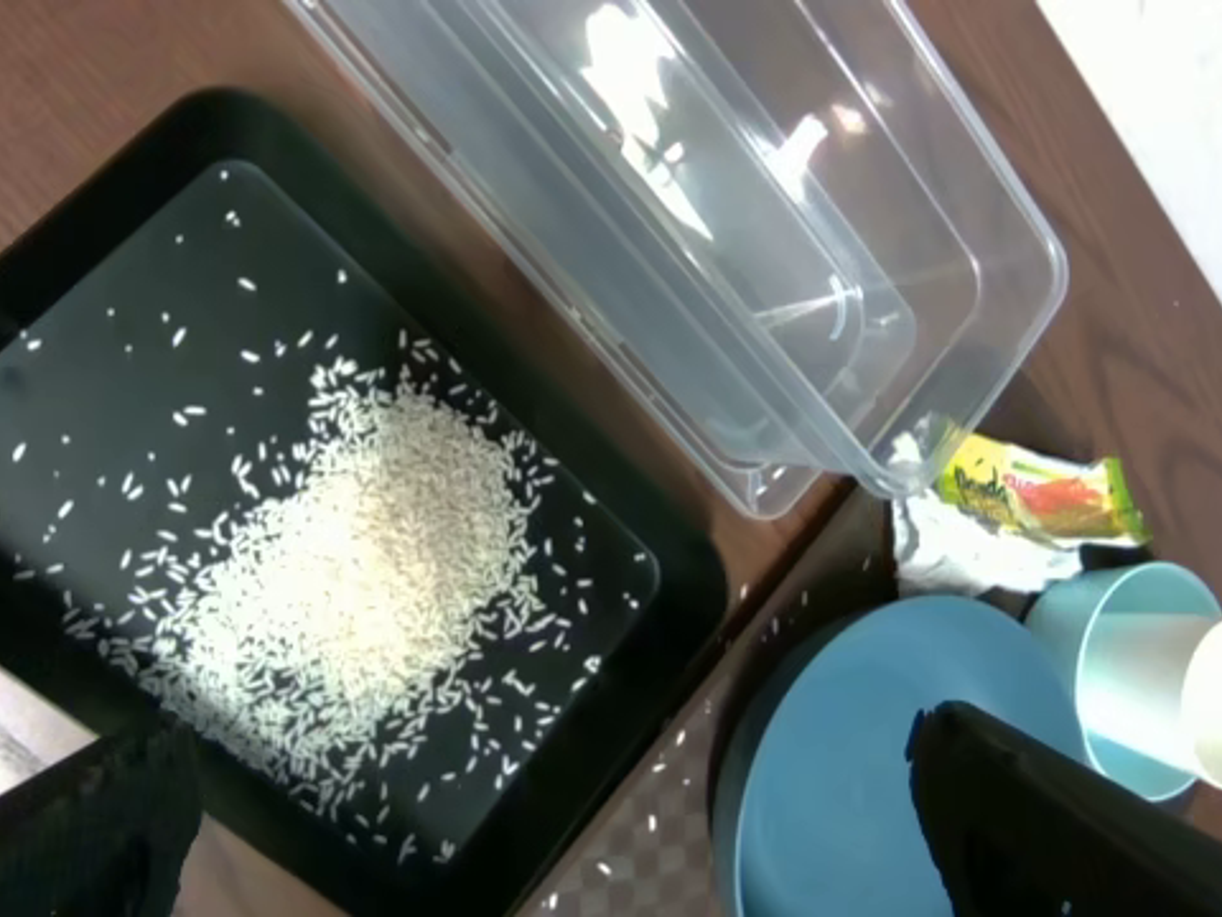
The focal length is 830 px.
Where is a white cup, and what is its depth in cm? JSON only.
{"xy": [1185, 676], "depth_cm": 36.2}
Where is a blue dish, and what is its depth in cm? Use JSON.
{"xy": [815, 829], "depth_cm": 39.1}
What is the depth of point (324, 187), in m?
0.308
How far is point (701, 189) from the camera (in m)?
0.373
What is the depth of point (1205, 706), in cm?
38.5
